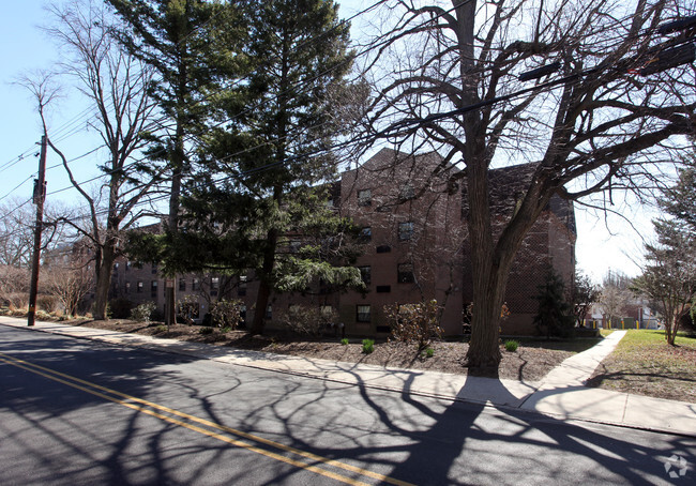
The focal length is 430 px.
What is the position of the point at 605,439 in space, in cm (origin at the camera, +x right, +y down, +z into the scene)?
(348, 265, 574)

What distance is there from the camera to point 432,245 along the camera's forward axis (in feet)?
68.9

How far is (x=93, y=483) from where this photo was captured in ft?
13.4

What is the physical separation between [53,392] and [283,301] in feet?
69.0

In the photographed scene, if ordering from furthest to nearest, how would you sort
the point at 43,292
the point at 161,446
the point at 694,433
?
the point at 43,292, the point at 694,433, the point at 161,446

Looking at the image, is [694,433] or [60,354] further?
[60,354]

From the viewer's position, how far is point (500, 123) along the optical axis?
962 cm

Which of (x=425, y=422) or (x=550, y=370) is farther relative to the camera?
(x=550, y=370)

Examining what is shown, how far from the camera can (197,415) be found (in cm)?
640

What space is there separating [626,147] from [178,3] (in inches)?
786

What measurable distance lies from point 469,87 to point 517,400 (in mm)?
6871

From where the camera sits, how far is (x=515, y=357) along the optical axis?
1184 cm

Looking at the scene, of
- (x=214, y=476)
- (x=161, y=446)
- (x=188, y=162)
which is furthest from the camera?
(x=188, y=162)

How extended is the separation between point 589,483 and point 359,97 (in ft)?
28.6

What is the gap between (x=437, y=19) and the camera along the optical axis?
10.4 m

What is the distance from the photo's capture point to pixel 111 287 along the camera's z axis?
46.4m

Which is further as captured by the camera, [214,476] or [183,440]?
[183,440]

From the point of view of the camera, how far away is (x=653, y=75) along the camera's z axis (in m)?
8.57

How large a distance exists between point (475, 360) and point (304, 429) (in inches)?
227

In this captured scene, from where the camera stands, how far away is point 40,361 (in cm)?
1138

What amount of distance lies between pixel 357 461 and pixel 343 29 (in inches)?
610

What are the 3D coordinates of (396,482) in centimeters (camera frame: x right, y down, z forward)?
(48, 235, 417)

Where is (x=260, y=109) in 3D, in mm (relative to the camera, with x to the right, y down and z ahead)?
(-3314, -5062, 16141)
